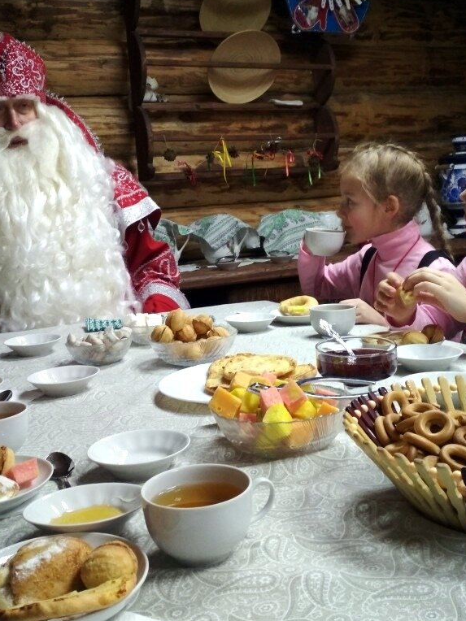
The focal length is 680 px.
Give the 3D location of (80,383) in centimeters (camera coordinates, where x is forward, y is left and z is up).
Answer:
(136, 30, -14)

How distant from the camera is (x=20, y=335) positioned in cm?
202

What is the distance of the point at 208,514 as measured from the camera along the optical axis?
68cm

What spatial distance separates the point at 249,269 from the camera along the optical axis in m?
3.42

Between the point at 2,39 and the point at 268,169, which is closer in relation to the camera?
the point at 2,39

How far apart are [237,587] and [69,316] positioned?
6.22 ft

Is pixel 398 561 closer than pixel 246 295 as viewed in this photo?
Yes

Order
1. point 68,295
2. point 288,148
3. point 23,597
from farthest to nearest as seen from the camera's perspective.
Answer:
point 288,148 → point 68,295 → point 23,597

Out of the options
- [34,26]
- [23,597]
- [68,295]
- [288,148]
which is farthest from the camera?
[288,148]

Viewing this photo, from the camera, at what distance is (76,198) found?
8.54 feet

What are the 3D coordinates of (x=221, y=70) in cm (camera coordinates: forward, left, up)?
(360, 6, 129)

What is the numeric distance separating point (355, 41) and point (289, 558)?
3877 mm

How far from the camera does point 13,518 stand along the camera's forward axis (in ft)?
2.88

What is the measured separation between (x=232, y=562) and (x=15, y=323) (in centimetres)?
187

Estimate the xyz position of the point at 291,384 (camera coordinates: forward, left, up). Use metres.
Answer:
(0.99, -0.08, -0.11)

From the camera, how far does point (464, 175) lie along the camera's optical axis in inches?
154

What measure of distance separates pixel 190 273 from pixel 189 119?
91cm

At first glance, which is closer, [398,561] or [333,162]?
[398,561]

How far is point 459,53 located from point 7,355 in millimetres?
3808

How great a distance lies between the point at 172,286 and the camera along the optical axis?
2.73 meters

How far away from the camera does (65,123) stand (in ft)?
8.61

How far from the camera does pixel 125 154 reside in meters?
3.55

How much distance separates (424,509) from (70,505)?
0.41 metres
